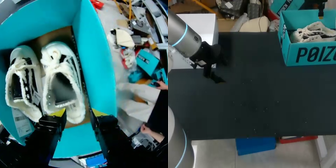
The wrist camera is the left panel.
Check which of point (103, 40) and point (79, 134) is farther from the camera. point (79, 134)
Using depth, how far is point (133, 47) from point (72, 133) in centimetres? 125
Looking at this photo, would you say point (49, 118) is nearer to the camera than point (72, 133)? Yes
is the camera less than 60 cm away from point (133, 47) No
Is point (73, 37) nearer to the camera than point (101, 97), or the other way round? point (101, 97)
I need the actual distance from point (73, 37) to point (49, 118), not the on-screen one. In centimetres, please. 23
